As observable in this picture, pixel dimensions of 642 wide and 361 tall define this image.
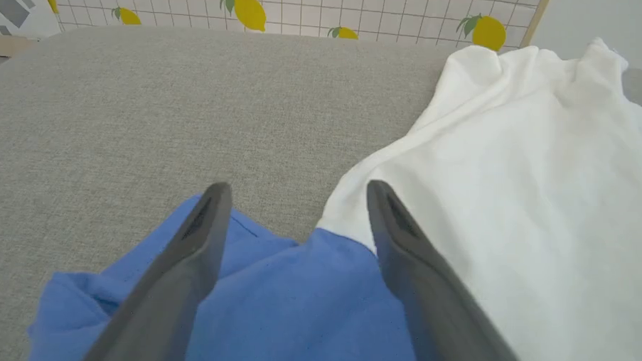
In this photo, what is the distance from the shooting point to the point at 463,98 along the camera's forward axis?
11.17 inches

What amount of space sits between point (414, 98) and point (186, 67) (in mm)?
206

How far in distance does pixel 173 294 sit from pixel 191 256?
0.010 meters

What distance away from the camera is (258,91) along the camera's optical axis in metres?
0.283

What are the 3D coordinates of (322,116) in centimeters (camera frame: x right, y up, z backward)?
(0.1, 4.9, -26.3)

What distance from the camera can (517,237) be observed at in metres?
0.183

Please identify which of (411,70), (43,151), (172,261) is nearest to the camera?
(172,261)

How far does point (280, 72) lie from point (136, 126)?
135 mm

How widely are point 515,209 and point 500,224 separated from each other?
0.61 inches

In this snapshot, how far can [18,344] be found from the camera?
0.140m

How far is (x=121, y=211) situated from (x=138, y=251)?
0.035 metres

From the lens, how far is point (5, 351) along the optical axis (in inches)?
5.40

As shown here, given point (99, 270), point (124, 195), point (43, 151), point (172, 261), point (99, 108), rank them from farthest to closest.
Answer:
point (99, 108), point (43, 151), point (124, 195), point (99, 270), point (172, 261)

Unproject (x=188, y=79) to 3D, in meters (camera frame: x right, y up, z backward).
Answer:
(-0.117, 0.089, -0.293)

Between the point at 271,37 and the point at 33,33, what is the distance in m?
1.001

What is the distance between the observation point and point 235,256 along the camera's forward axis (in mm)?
165

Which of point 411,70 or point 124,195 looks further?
point 411,70

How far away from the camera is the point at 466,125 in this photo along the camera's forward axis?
0.759ft

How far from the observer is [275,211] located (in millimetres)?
196

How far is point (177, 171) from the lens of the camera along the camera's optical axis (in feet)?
0.699

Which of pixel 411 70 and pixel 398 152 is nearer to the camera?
pixel 398 152

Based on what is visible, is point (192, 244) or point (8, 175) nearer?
point (192, 244)

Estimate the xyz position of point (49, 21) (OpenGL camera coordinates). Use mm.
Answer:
(-783, 460, -896)
